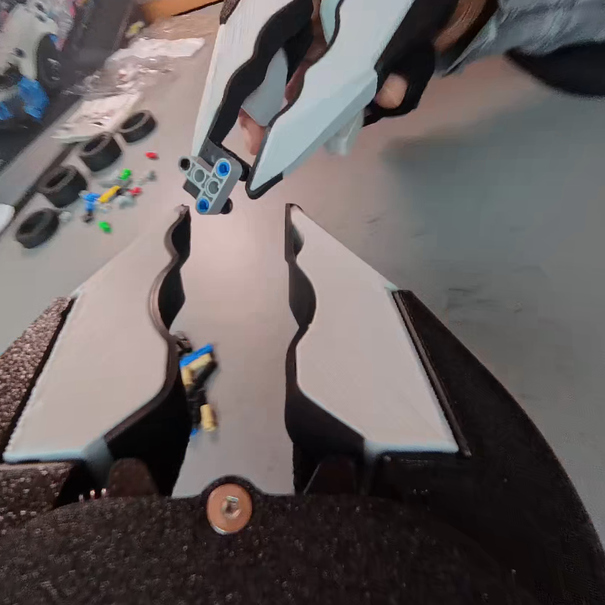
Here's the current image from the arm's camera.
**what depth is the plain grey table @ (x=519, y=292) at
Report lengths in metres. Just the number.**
0.20

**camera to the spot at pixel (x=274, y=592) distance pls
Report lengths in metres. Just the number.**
0.05

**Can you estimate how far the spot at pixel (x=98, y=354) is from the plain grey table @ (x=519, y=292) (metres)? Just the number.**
0.19

